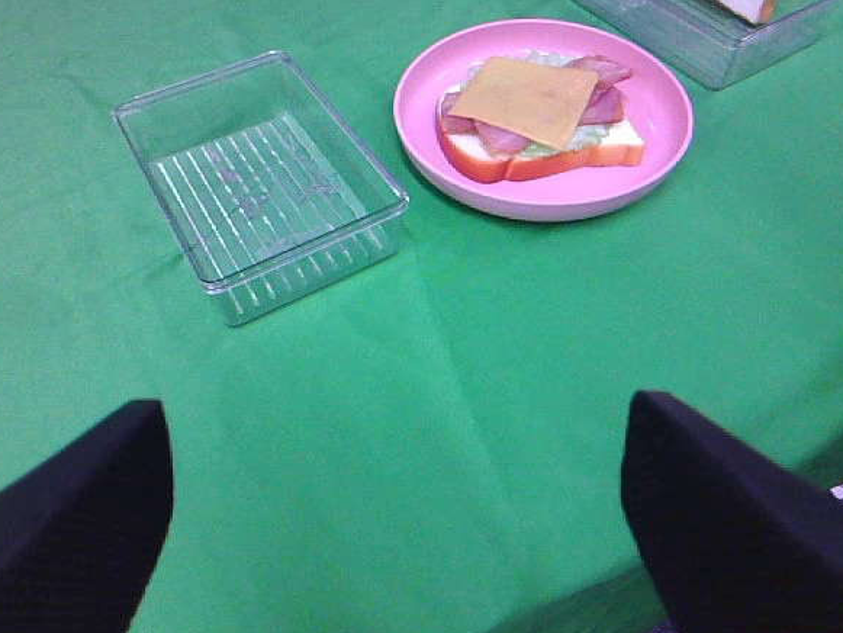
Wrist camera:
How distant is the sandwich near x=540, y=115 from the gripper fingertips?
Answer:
Approximately 42.0 cm.
